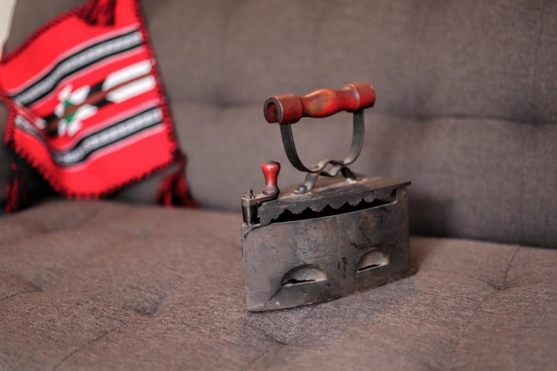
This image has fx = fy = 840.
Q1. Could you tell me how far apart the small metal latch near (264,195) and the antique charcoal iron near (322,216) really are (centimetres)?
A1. It's about 6.2cm.

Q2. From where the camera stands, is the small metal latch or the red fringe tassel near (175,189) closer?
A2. The small metal latch.

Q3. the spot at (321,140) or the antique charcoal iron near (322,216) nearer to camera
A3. Going with the antique charcoal iron near (322,216).

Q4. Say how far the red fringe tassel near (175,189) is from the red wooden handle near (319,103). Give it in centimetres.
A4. I'd say 40.2cm.

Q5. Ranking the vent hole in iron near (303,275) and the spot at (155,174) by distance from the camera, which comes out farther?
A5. The more distant is the spot at (155,174).

